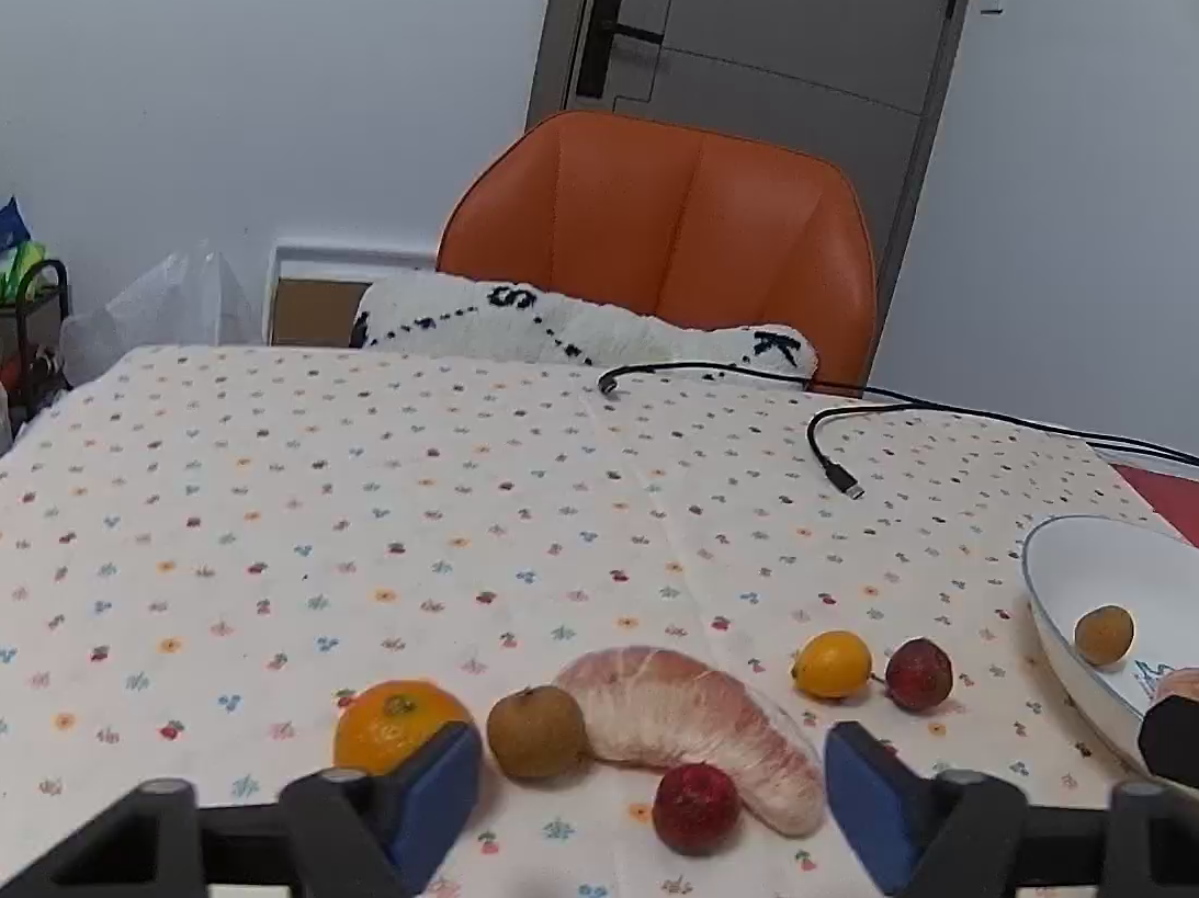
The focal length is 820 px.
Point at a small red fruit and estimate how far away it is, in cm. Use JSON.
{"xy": [698, 798], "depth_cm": 21.3}
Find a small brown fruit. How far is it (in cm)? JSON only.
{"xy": [540, 724], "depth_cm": 22.0}
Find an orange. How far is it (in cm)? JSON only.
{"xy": [381, 729], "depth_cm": 19.2}
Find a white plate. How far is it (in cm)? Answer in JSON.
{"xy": [1198, 610], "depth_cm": 36.5}
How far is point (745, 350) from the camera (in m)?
0.808
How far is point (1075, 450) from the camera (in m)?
0.600
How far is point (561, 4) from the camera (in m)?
1.358
